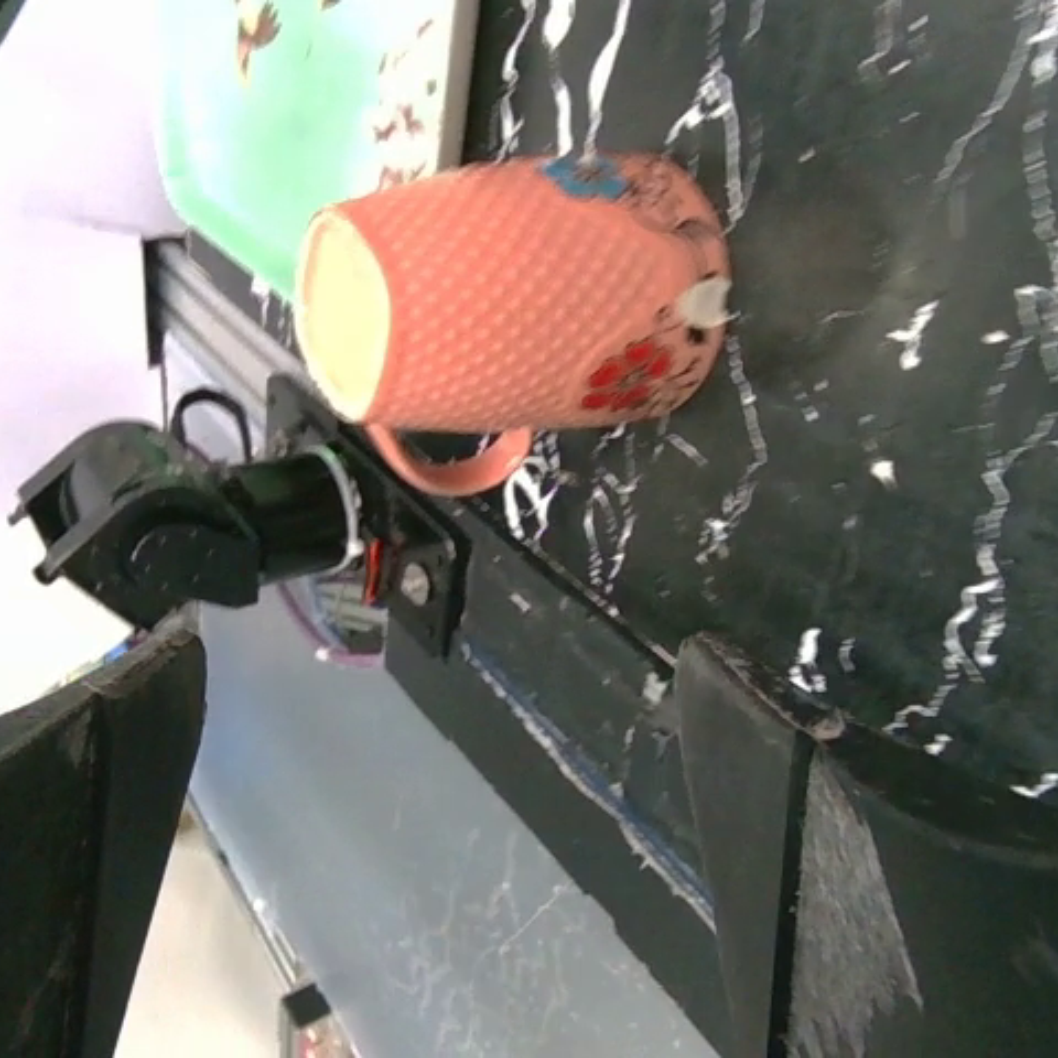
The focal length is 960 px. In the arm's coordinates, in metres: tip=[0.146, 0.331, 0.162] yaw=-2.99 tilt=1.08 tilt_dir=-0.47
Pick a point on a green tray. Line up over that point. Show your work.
Green tray: pixel (281, 104)
Where the gripper would land: (962, 500)
Gap right in the image ≈ -0.357 m
Gap up in the image ≈ 0.115 m
Image right, in the arm's axes = (cos(yaw), sin(yaw)) = (cos(-2.99), sin(-2.99)) = (-0.989, -0.151)
Image up, in the arm's axes = (-sin(yaw), cos(yaw)) = (0.151, -0.989)
Move = gap right × image right + gap up × image up = -0.357 × (-0.989, -0.151) + 0.115 × (0.151, -0.989) = (0.370, -0.060) m
New position = tip + move = (0.146, 0.331) + (0.370, -0.060) = (0.516, 0.271) m
Distance to move = √(0.370² + (-0.060)²) = 0.375 m
Already lined up (within 0.02 m)? 0.375 ≥ 0.02, so no
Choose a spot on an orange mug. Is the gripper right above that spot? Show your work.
Orange mug: pixel (514, 285)
Where the gripper would land: (962, 500)
Gap right in the image ≈ -0.082 m
Gap up in the image ≈ 0.048 m
Image right, in the arm's axes = (cos(yaw), sin(yaw)) = (cos(-2.99), sin(-2.99)) = (-0.989, -0.151)
Image up, in the arm's axes = (-sin(yaw), cos(yaw)) = (0.151, -0.989)
Move = gap right × image right + gap up × image up = -0.082 × (-0.989, -0.151) + 0.048 × (0.151, -0.989) = (0.088, -0.035) m
New position = tip + move = (0.146, 0.331) + (0.088, -0.035) = (0.234, 0.296) m
Distance to move = √(0.088² + (-0.035)²) = 0.095 m
Lined up (within 0.02 m)? 0.095 ≥ 0.02, so no
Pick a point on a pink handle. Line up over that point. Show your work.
Pink handle: pixel (468, 474)
Where the gripper would land: (962, 500)
Gap right in the image ≈ -0.149 m
Gap up in the image ≈ -0.021 m, after correcting for the viewing angle (in raw pixels, the point is above the landing spot)
Image right, in the arm's axes = (cos(yaw), sin(yaw)) = (cos(-2.99), sin(-2.99)) = (-0.989, -0.151)
Image up, in the arm's axes = (-sin(yaw), cos(yaw)) = (0.151, -0.989)
Move = gap right × image right + gap up × image up = -0.149 × (-0.989, -0.151) + (-0.021) × (0.151, -0.989) = (0.144, 0.043) m
New position = tip + move = (0.146, 0.331) + (0.144, 0.043) = (0.290, 0.374) m
Distance to move = √(0.144² + 0.043²) = 0.150 m
Already lined up (within 0.02 m)? 0.150 ≥ 0.02, so no
